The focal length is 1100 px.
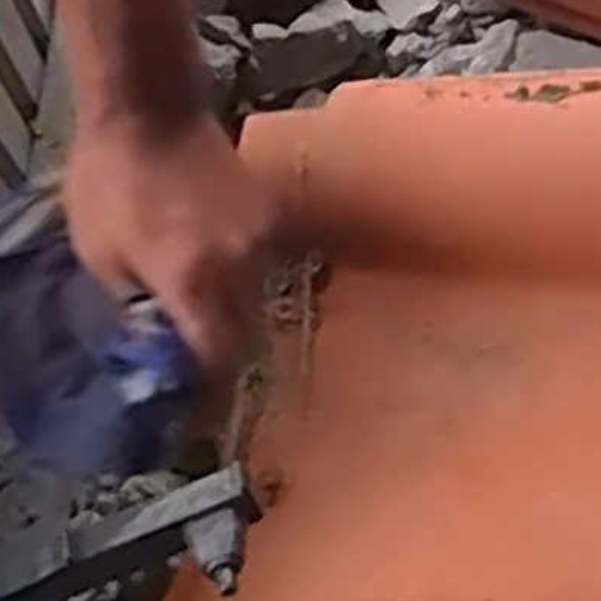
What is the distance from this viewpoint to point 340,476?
1.822 ft

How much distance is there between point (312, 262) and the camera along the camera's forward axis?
593mm

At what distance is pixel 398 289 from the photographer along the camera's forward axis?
1.910 ft

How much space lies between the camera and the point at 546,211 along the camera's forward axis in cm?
56.0

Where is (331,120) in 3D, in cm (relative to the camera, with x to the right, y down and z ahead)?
(1.7, -9.8, 59.5)

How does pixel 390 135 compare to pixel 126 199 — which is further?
pixel 390 135

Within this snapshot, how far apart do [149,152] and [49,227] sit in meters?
0.072

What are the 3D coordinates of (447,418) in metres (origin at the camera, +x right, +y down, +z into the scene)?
(0.074, 0.059, 0.553)

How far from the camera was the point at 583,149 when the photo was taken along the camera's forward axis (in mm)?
551

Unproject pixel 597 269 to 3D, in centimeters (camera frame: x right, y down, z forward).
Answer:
(15.1, -1.5, 54.9)

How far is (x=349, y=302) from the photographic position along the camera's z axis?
586 mm

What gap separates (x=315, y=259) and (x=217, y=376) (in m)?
0.131

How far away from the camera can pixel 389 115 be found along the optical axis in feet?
1.918

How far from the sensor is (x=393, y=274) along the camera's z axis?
1.915 ft

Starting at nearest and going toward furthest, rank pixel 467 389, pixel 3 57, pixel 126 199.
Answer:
pixel 126 199 < pixel 467 389 < pixel 3 57

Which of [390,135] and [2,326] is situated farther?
[390,135]

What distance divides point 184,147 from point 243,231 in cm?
4.4

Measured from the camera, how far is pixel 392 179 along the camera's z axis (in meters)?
0.588

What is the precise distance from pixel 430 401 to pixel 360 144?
14.3 cm

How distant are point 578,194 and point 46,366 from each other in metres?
0.271

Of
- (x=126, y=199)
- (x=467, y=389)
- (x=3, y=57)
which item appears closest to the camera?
(x=126, y=199)

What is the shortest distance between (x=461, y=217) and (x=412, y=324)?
0.062m

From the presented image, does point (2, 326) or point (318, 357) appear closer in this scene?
point (2, 326)
